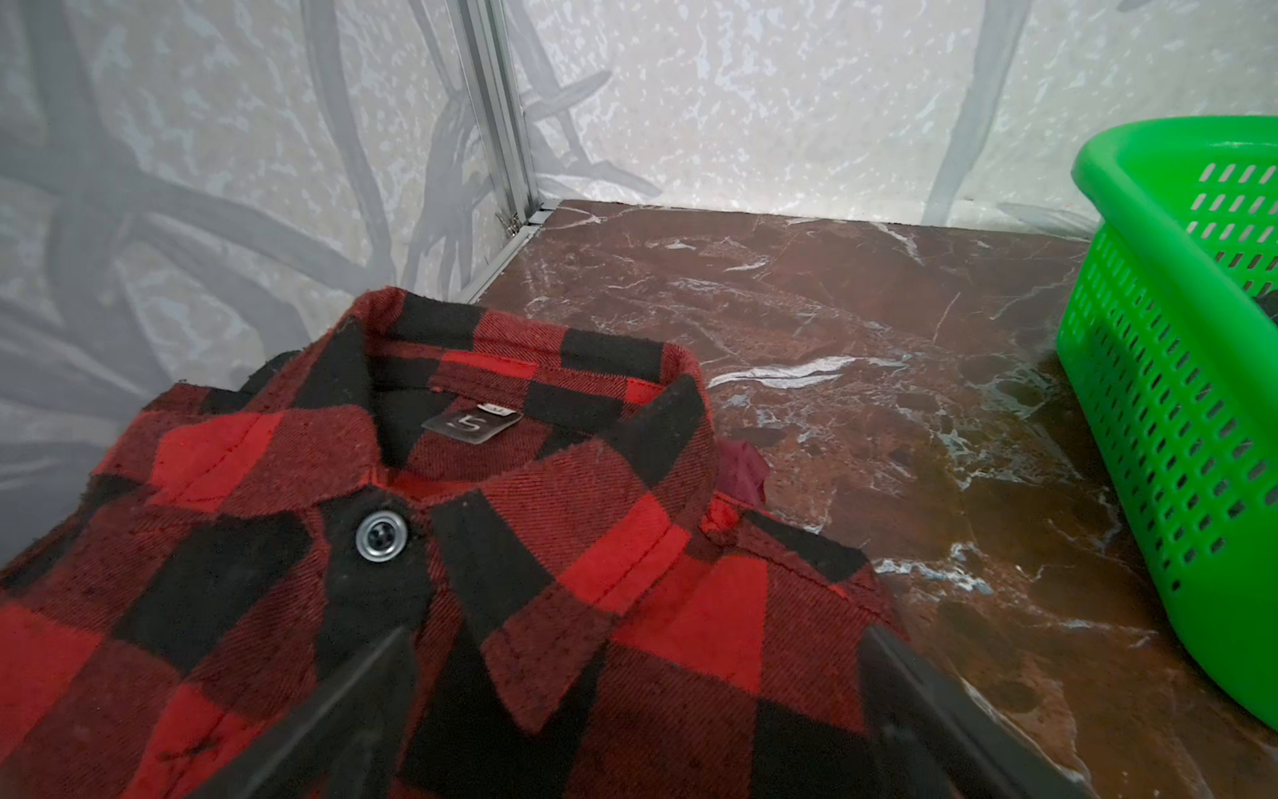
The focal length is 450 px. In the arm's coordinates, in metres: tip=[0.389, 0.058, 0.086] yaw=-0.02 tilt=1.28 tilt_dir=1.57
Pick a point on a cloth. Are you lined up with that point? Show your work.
Cloth: at (636, 625)
Going straight down, the gripper lands at: (637, 685)
Gap right in the image ≈ 0.000 m
Gap up in the image ≈ 0.013 m
Image right, in the arm's axes = (cos(yaw), sin(yaw)) = (cos(-0.02), sin(-0.02)) = (1.000, -0.020)
Image up, in the arm's axes = (-sin(yaw), cos(yaw)) = (0.020, 1.000)
Move = gap right × image right + gap up × image up = 0.000 × (1.000, -0.020) + 0.013 × (0.020, 1.000) = (0.000, 0.013) m
New position = tip + move = (0.389, 0.058) + (0.000, 0.013) = (0.389, 0.071) m
Distance to move = √(0.000² + 0.013²) = 0.013 m
Lined up (within 0.02 m)? 0.013 < 0.02, so yes
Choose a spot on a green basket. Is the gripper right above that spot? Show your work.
Green basket: at (1169, 339)
Going straight down, the gripper lands at: (637, 685)
Gap right in the image ≈ 0.193 m
Gap up in the image ≈ 0.094 m
Image right, in the arm's axes = (cos(yaw), sin(yaw)) = (cos(-0.02), sin(-0.02)) = (1.000, -0.020)
Image up, in the arm's axes = (-sin(yaw), cos(yaw)) = (0.020, 1.000)
Move = gap right × image right + gap up × image up = 0.193 × (1.000, -0.020) + 0.094 × (0.020, 1.000) = (0.195, 0.090) m
New position = tip + move = (0.389, 0.058) + (0.195, 0.090) = (0.584, 0.148) m
Distance to move = √(0.195² + 0.090²) = 0.215 m
Lined up (within 0.02 m)? 0.215 ≥ 0.02, so no
